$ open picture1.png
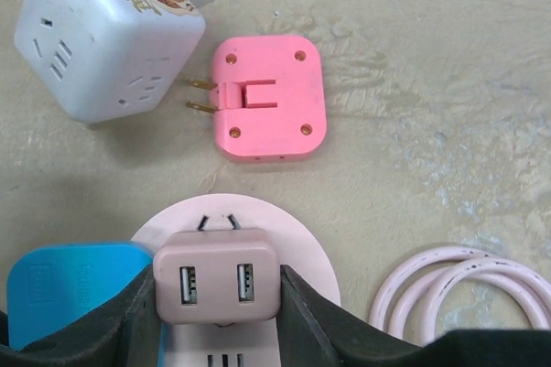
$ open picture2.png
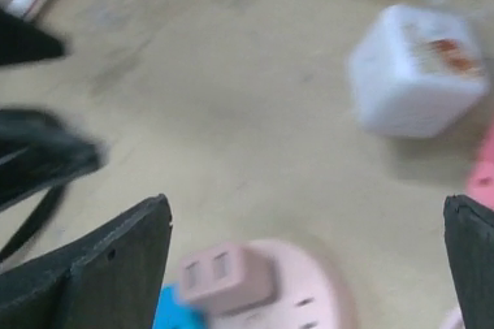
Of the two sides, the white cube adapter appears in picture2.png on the right.
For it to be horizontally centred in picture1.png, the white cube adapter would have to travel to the right.
